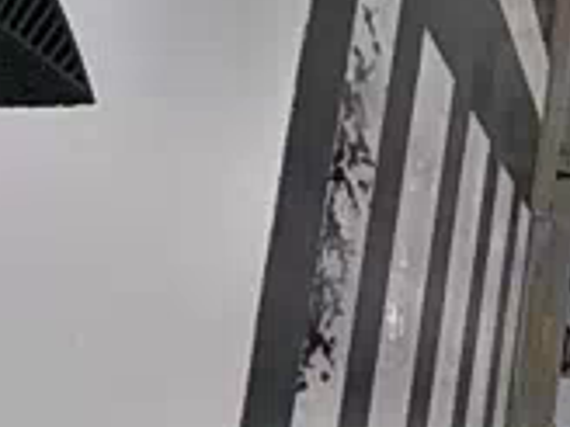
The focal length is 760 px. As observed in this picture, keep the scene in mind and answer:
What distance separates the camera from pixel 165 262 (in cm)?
52.5

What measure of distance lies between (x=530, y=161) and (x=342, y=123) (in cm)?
383.7

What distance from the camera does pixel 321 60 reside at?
2458 mm

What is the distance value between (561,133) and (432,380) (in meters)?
3.473

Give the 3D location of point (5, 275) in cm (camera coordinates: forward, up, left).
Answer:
(40.4, -3.3, 14.4)

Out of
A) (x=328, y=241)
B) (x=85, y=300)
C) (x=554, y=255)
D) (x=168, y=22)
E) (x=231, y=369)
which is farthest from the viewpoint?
(x=554, y=255)

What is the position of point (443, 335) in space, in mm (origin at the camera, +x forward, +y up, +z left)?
(4021, -664, -863)

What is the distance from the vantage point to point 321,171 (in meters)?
2.505

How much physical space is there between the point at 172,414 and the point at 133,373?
5.8cm

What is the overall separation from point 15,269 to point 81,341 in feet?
0.224

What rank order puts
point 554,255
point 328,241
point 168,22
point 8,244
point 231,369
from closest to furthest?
point 8,244 → point 168,22 → point 231,369 → point 328,241 → point 554,255

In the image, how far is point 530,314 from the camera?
6.563m

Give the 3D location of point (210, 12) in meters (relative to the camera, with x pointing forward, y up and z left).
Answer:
(0.562, 0.142, 0.051)

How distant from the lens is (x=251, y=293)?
632 millimetres

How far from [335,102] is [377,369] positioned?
1167 mm

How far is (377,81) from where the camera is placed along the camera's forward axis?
2906mm

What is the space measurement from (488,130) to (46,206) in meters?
4.478

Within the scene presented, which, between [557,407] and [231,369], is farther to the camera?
[557,407]

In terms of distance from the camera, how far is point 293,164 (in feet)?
7.642

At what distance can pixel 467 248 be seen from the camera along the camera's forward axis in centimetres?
437.5

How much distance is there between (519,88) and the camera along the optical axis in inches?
212.97

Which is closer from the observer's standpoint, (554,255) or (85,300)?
(85,300)
